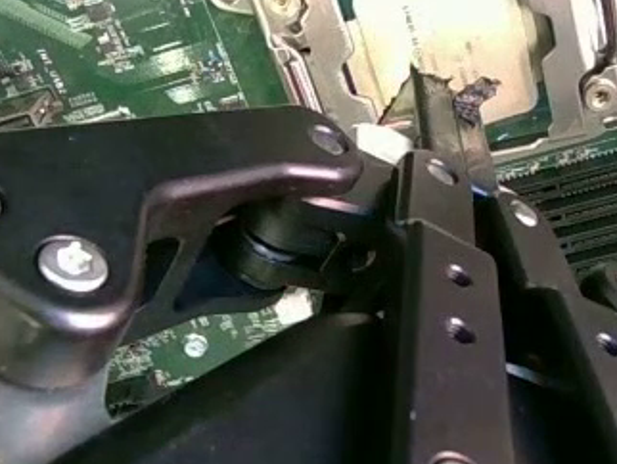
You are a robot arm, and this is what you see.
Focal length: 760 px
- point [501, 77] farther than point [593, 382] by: 3.8 inches
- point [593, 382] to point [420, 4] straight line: 4.4 inches
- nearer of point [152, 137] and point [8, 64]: point [152, 137]
